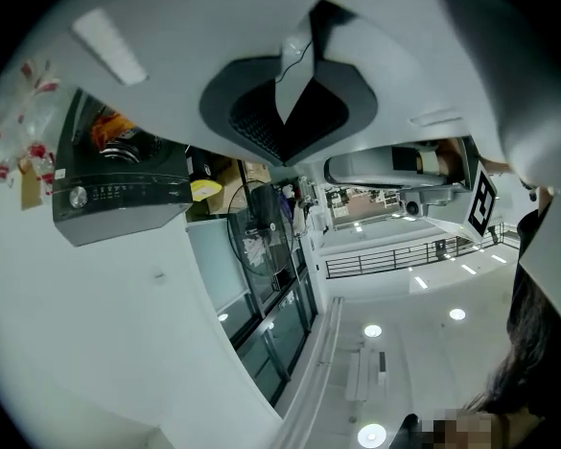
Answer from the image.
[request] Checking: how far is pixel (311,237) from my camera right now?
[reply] 4.66 m, roughly.
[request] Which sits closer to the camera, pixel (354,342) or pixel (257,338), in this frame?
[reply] That's pixel (257,338).
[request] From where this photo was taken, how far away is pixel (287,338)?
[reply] Its depth is about 2.86 m.
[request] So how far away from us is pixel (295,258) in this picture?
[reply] Around 4.14 m.
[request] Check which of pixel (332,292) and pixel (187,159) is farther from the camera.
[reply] I'd go with pixel (332,292).
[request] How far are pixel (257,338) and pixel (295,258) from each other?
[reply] I get 2.51 m.
